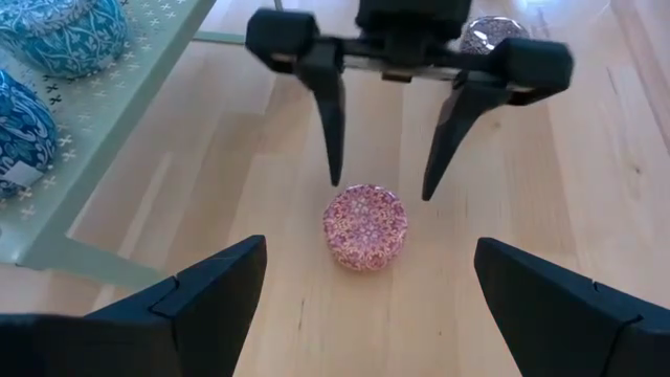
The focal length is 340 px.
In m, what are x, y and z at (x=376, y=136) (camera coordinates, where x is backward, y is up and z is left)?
(-0.327, 0.053, -0.037)

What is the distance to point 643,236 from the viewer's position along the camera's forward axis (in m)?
0.265

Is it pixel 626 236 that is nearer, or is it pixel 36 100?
pixel 36 100

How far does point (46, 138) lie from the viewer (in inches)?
6.14

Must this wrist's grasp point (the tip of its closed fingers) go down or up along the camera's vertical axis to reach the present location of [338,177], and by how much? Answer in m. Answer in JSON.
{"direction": "up", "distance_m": 0.029}

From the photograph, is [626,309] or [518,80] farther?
[518,80]

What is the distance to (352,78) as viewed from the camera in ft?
1.198

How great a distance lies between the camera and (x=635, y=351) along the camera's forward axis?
55 millimetres

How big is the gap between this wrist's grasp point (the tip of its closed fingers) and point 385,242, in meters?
0.131

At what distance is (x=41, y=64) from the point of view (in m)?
0.176

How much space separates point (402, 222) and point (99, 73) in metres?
0.209

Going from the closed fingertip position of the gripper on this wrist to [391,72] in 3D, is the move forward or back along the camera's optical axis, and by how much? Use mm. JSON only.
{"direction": "forward", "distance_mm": 103}

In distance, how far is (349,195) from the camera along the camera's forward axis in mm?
259

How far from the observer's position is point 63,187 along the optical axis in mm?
157

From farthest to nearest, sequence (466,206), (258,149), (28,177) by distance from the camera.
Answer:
1. (258,149)
2. (466,206)
3. (28,177)

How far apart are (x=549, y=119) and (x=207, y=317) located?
355 mm

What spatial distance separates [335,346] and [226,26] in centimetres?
39.0

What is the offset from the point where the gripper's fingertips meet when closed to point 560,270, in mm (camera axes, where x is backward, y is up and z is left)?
(30, 0, -42)

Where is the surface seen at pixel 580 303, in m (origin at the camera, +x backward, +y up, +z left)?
(-0.065, -0.022, -0.047)

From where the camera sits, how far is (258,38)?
0.634ft

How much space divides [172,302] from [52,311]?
0.957ft

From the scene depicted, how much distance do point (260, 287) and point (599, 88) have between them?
394 mm

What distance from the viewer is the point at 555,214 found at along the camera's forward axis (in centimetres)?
27.8

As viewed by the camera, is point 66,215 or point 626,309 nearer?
point 626,309

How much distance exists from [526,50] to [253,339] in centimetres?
25.7

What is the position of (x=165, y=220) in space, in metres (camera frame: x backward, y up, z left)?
(-0.299, -0.025, 0.153)

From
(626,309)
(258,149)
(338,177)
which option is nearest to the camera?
(626,309)
